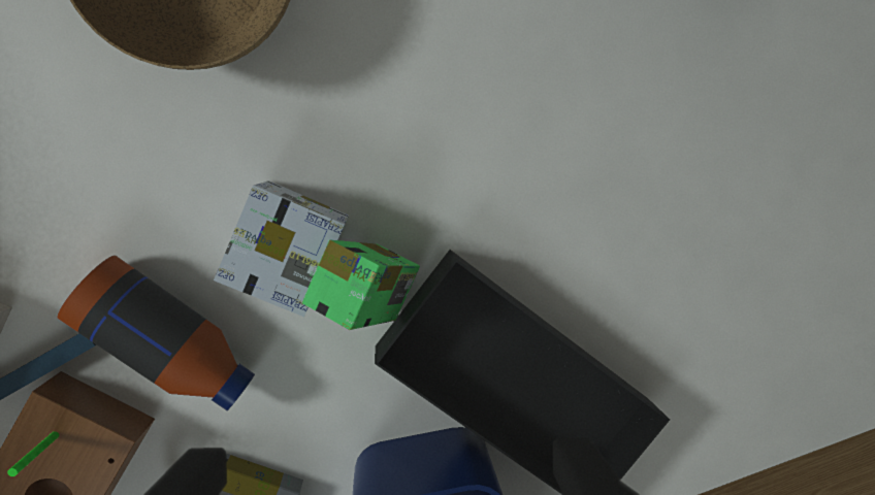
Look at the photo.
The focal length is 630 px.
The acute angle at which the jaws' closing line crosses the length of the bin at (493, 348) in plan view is 39°.
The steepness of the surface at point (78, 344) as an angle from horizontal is 0°.
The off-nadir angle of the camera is 10°.
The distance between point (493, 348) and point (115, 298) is 25.8 centimetres.
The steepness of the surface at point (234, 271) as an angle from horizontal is 0°.
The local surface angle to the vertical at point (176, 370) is 89°.
